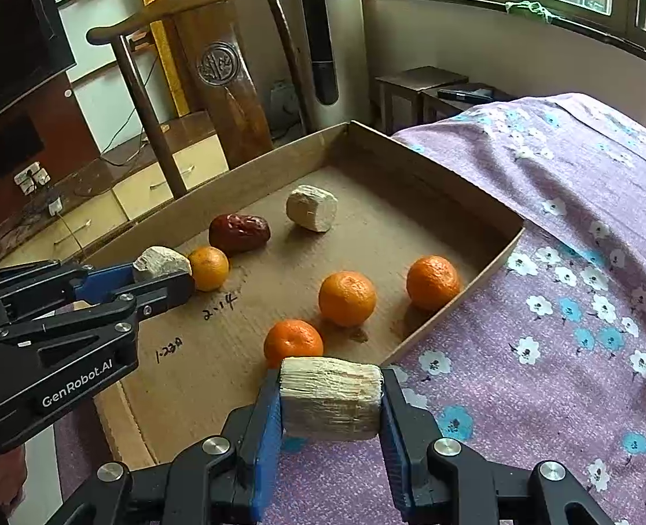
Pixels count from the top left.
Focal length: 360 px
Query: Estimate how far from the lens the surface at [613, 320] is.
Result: roughly 0.20 m
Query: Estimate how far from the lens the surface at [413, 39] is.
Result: roughly 1.51 m
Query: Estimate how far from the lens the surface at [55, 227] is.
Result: roughly 1.32 m
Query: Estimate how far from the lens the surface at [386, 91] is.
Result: roughly 1.44 m
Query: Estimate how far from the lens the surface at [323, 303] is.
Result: roughly 0.22 m
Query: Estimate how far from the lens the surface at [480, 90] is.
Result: roughly 1.23 m
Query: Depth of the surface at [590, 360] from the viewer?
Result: roughly 0.19 m
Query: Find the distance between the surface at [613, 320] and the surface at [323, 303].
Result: roughly 0.22 m
